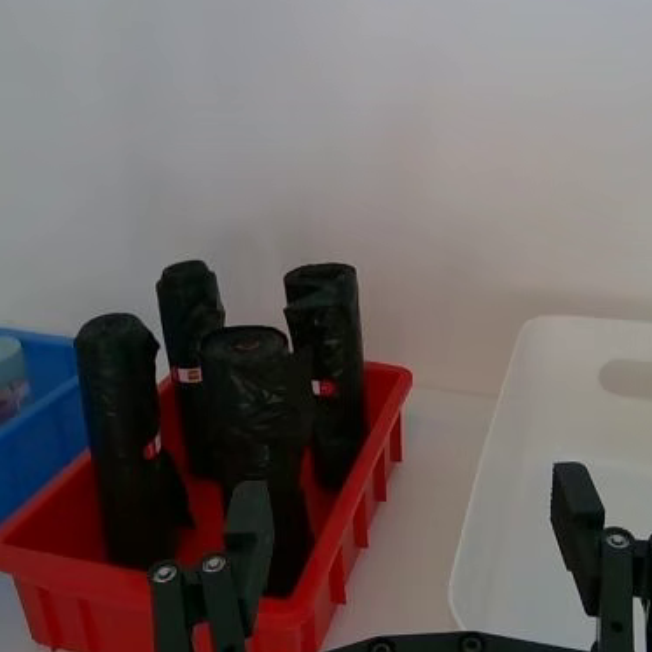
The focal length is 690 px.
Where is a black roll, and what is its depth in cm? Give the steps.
Position in the image: (144, 504)
Edges: (89, 447), (158, 435)
Size in the image = √((158 − 89)² + (447 − 435)²) = 70 px
Physical size ≈ 3.7 cm
Distance = focal length × physical size / size in the image = 690 × 3.7 / 70 = 36.5 cm
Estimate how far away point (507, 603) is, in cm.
39.4
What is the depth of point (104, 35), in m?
0.589
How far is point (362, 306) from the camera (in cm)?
61.8
